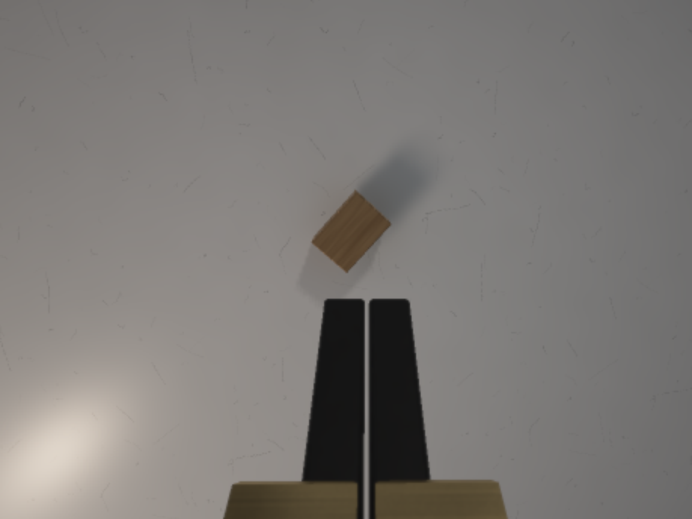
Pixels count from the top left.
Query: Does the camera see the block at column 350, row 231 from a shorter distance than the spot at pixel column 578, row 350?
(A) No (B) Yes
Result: (B) Yes
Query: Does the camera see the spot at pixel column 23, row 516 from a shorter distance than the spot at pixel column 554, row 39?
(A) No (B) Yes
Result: (A) No
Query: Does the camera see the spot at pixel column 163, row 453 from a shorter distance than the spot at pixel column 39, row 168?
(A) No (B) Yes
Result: (A) No
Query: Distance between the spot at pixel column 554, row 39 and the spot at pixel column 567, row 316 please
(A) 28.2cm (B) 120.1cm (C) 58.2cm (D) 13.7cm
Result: (D) 13.7cm
